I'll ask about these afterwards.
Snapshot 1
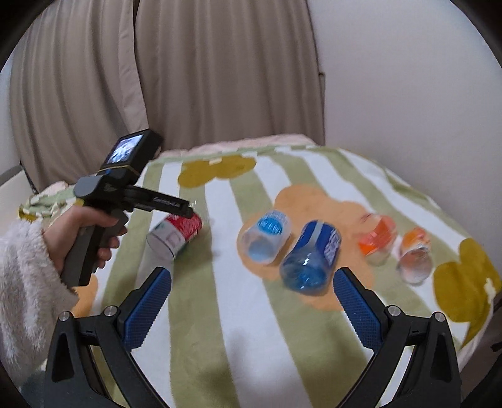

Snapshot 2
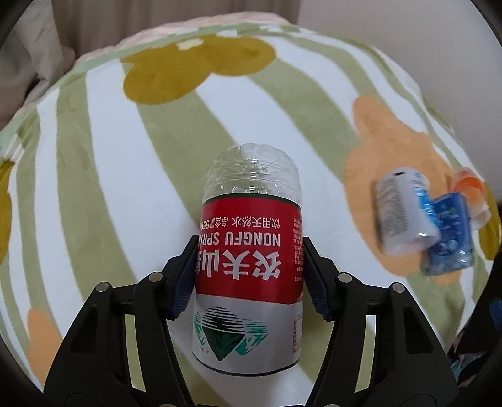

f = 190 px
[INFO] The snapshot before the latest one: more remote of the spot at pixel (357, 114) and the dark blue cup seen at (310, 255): the spot at pixel (357, 114)
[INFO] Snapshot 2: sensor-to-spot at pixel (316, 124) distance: 18.4 cm
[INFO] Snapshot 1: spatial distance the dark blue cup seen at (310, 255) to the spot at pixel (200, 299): 15.8 cm
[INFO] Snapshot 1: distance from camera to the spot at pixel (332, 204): 36.3 cm
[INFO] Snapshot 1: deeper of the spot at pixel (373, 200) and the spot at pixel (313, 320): the spot at pixel (373, 200)
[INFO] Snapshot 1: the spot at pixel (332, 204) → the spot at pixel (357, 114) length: 60.3 cm
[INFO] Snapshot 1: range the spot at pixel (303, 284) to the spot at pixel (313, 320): 4.9 cm
